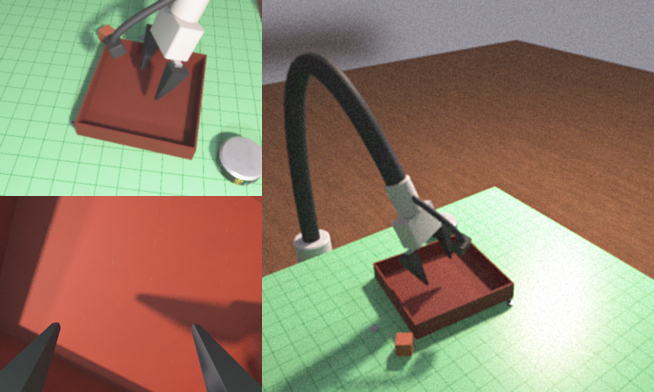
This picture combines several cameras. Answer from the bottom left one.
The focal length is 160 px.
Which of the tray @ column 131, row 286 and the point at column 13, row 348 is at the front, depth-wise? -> the tray @ column 131, row 286
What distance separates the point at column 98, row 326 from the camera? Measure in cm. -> roughly 16.4 cm
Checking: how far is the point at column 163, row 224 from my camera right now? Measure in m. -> roughly 0.124 m
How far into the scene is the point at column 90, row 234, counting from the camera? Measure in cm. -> roughly 13.3 cm
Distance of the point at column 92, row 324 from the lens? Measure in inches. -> roughly 6.5 in
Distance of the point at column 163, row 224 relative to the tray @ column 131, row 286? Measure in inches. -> roughly 2.2 in
